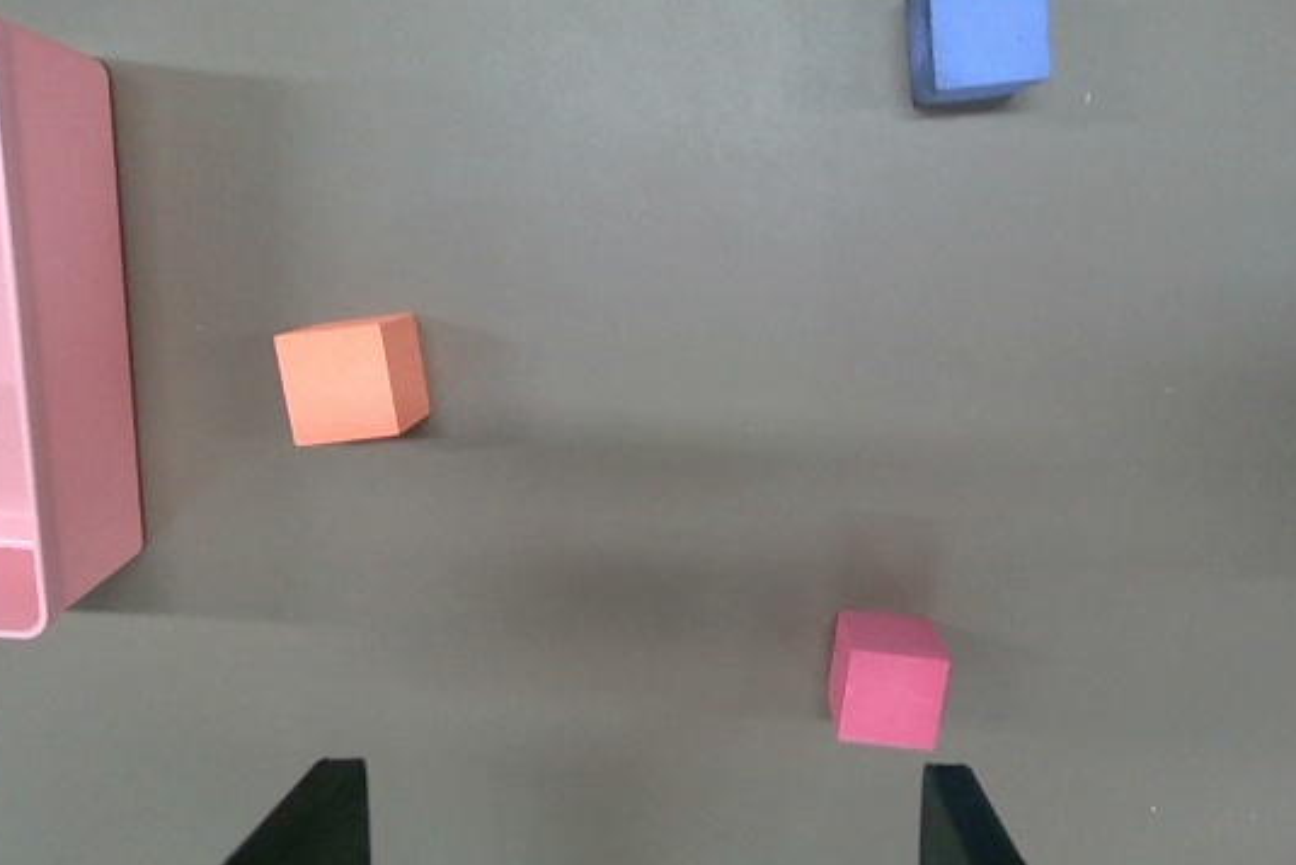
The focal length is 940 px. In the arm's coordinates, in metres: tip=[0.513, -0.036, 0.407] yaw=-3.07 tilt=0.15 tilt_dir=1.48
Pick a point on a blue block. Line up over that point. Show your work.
Blue block: at (977, 18)
Going straight down, the gripper lands at: (707, 369)
Gap right in the image ≈ 0.142 m
Gap up in the image ≈ 0.185 m
Image right, in the arm's axes = (cos(yaw), sin(yaw)) = (cos(-3.07), sin(-3.07)) = (-0.997, -0.072)
Image up, in the arm's axes = (-sin(yaw), cos(yaw)) = (0.072, -0.997)
Move = gap right · image right + gap up · image up = 0.142 · (-0.997, -0.072) + 0.185 · (0.072, -0.997) = (-0.128, -0.195) m
New position = tip + move = (0.513, -0.036) + (-0.128, -0.195) = (0.385, -0.231) m
Distance to move = √((-0.128)² + (-0.195)²) = 0.233 m
Lined up to begin with (within 0.02 m)? 0.233 ≥ 0.02, so no
